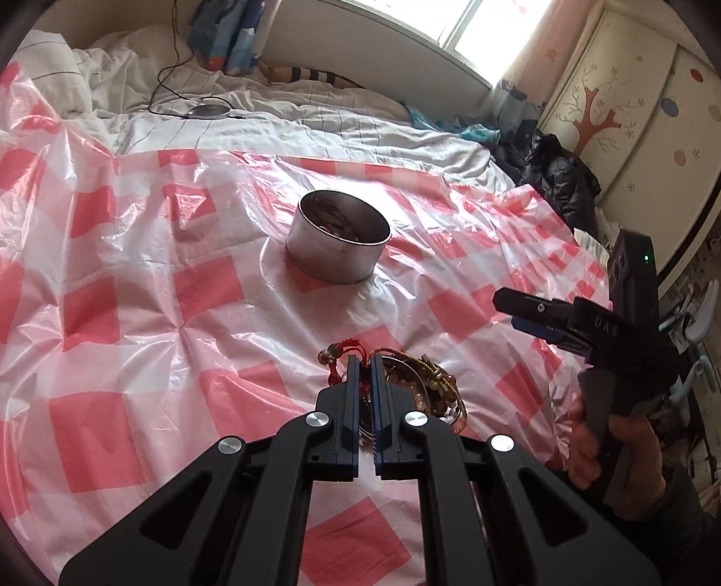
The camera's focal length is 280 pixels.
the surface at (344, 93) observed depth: 82.2 centimetres
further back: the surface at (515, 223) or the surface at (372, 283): the surface at (515, 223)
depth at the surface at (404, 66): 93.6 centimetres
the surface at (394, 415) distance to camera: 8.3 centimetres
